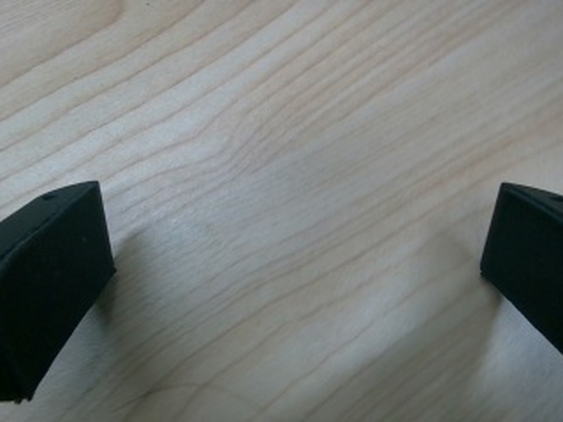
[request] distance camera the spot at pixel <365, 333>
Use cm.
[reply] 9.3
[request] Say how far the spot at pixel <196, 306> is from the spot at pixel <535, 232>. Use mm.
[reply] 75
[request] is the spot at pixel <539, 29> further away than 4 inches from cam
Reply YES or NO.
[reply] YES
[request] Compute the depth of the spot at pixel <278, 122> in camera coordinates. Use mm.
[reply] 113
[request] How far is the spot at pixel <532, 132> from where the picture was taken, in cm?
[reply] 11.6
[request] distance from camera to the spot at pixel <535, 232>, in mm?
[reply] 74
